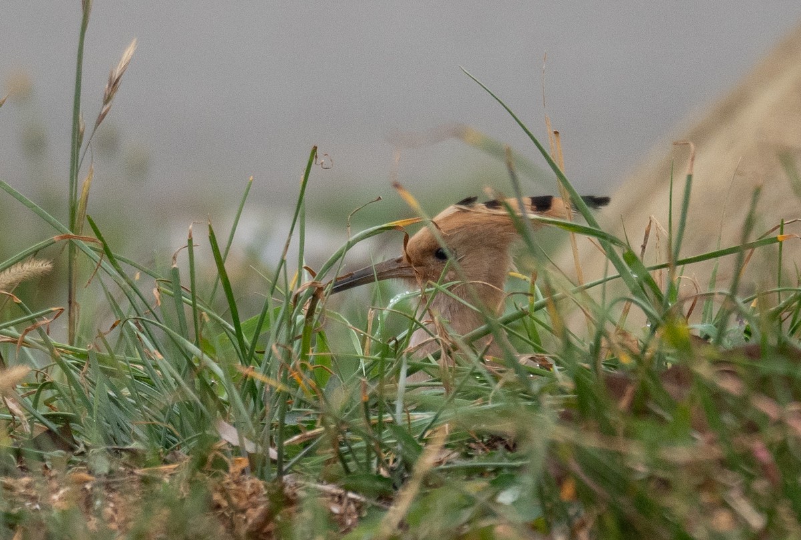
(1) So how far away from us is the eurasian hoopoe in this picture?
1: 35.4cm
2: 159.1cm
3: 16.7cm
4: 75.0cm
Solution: 4
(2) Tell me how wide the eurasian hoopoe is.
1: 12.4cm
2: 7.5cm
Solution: 2
